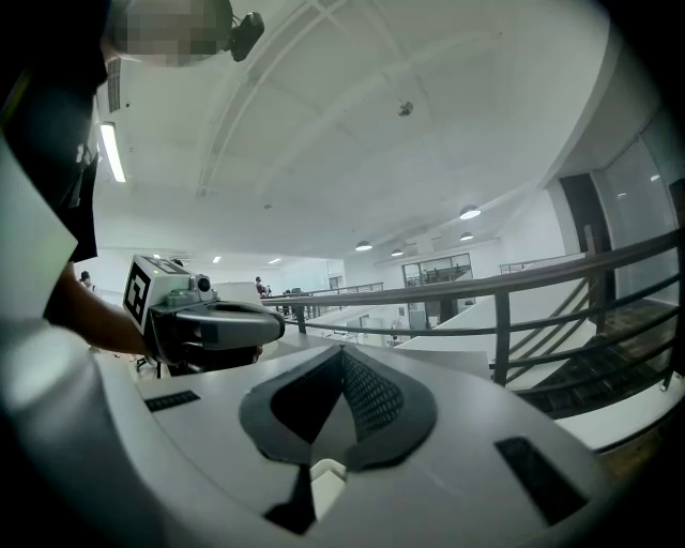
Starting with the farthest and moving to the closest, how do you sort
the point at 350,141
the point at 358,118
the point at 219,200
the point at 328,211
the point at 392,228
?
1. the point at 392,228
2. the point at 328,211
3. the point at 219,200
4. the point at 350,141
5. the point at 358,118

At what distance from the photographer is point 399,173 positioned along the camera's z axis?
11.215 ft

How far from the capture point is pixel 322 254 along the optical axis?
19.380 ft

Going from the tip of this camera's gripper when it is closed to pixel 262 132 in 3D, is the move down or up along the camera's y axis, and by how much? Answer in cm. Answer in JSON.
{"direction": "up", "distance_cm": 224.7}

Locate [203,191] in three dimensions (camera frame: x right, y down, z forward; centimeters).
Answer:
(-302.5, -167.9, 265.2)

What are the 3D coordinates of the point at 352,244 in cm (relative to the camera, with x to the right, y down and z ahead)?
(34.4, -90.9, 606.3)

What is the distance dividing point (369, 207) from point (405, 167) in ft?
5.53

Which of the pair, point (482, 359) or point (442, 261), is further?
point (442, 261)

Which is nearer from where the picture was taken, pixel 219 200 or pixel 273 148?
pixel 273 148

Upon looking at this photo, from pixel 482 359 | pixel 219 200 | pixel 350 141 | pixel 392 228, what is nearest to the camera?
pixel 482 359

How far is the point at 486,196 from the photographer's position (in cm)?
374.5

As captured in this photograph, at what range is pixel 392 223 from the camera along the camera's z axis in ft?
18.45

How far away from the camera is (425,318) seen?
7111mm

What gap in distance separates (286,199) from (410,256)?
504.5 centimetres

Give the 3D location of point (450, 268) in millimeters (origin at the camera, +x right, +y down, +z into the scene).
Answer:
(4171, -15, 5673)

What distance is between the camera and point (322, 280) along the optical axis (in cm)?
619.1

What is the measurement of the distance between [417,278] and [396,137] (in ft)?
17.80

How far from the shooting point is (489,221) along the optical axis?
4.13 m

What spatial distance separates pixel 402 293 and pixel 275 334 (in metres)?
0.76

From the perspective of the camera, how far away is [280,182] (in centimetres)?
329.4

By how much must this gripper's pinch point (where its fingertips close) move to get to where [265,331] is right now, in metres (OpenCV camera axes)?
(-0.064, 0.004, 0.027)

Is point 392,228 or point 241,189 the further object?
point 392,228

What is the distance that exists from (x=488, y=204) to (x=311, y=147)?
5.28m

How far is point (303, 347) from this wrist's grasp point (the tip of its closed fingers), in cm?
99.8

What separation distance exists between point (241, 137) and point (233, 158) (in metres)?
0.52

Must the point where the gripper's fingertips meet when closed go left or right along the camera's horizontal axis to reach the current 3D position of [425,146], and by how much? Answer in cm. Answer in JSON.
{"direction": "right", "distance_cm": 163.8}

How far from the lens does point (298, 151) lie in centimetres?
256.4
